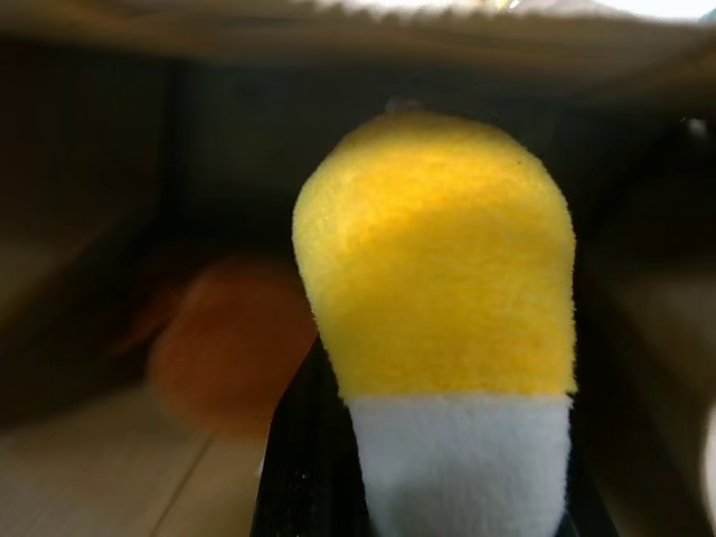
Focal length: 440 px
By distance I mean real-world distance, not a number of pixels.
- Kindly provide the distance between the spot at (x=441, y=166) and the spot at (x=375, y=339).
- about 2.5 cm
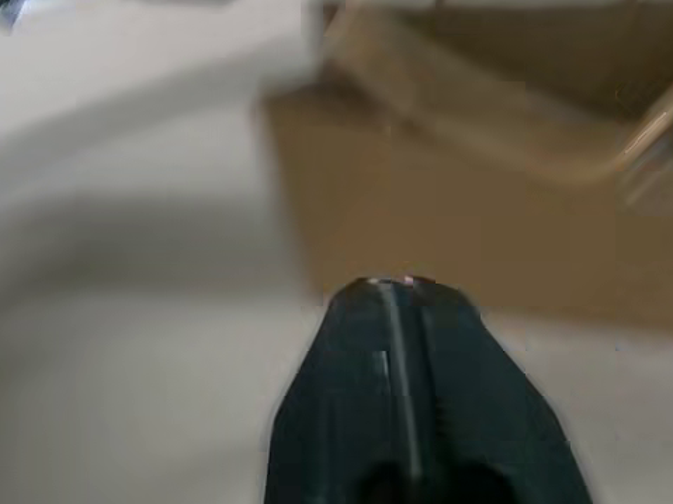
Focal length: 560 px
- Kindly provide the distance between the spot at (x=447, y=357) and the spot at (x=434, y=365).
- about 0.2 cm
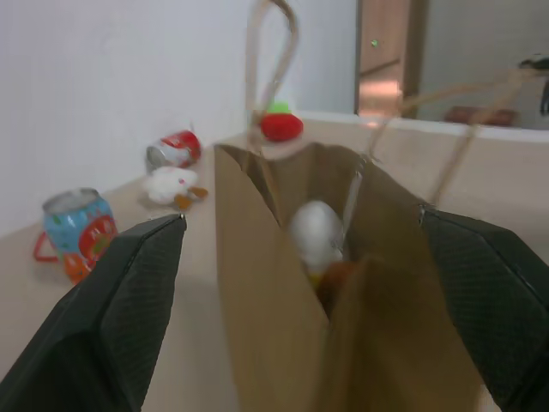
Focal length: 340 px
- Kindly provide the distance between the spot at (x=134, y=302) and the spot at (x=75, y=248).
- about 31.4 cm
